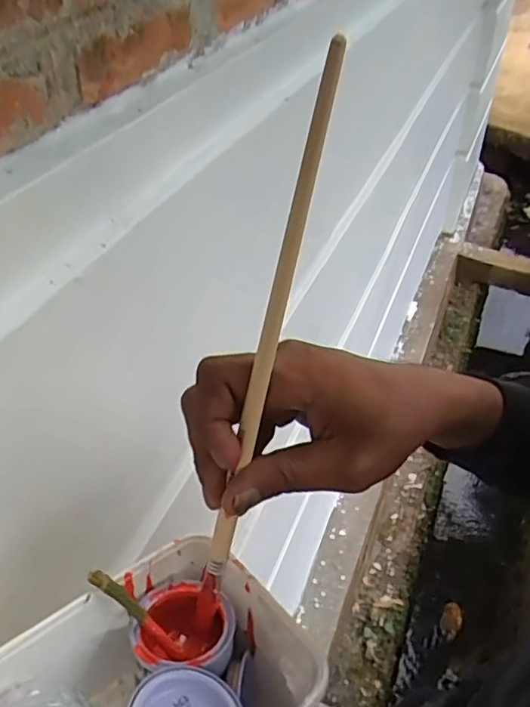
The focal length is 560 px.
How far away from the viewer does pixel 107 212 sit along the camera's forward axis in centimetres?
40.0

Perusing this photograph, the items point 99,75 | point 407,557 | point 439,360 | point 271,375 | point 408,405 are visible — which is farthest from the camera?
point 439,360

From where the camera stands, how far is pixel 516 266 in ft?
7.943

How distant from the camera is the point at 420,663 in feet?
5.356

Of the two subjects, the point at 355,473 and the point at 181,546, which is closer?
the point at 355,473

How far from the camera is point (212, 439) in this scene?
0.258 m

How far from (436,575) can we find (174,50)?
5.719ft

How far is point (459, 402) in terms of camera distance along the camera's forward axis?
310 mm

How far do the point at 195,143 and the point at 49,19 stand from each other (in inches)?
6.53

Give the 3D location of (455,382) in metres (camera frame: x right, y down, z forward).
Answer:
(0.109, 0.017, 0.322)

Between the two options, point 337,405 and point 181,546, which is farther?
point 181,546

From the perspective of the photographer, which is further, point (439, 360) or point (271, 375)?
point (439, 360)

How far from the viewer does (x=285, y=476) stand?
0.273 m

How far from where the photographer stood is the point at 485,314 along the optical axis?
2553 millimetres

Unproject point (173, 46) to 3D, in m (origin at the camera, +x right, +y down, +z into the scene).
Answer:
(-0.074, -0.247, 0.455)

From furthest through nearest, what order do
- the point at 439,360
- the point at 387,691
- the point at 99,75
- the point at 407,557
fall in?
the point at 439,360
the point at 407,557
the point at 387,691
the point at 99,75

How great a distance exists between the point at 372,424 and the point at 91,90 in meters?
0.294

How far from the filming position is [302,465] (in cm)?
27.3

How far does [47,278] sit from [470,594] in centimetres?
182.4

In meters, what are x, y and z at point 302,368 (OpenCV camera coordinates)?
(0.017, 0.007, 0.262)

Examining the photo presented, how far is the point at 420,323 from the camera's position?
7.084 feet

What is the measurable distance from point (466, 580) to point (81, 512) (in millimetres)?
1647

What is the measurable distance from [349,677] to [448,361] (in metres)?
1.205
